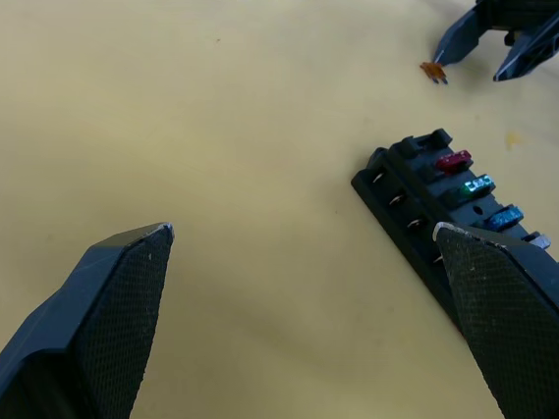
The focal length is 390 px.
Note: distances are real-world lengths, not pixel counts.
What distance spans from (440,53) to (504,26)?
0.169 ft

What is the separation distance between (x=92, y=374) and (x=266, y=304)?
8.7cm

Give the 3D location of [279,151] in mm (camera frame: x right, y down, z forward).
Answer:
(0, -28, 190)

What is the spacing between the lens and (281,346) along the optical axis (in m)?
0.134

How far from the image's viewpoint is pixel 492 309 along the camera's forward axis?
0.078 meters

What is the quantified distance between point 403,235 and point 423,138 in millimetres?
46

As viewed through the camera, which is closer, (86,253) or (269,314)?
(86,253)

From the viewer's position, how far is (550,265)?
0.072 m

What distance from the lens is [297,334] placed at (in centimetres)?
14.1

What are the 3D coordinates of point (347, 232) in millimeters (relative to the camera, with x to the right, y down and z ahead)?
(31, 10, 180)

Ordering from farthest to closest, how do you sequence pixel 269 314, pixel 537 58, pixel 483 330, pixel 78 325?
pixel 537 58 > pixel 269 314 > pixel 483 330 > pixel 78 325

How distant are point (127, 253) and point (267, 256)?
8.7 centimetres

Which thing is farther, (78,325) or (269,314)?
(269,314)

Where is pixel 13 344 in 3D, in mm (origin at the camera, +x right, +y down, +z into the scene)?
(-40, 20, 56)

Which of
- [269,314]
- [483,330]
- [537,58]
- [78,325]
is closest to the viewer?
[78,325]

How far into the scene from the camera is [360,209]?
0.189 m

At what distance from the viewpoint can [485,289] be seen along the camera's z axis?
81mm

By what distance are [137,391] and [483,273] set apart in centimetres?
7.6

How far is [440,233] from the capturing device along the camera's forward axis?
106mm

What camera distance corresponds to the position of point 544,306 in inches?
2.56

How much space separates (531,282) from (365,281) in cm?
10.3

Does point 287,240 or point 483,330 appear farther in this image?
point 287,240

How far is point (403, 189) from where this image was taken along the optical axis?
0.561ft
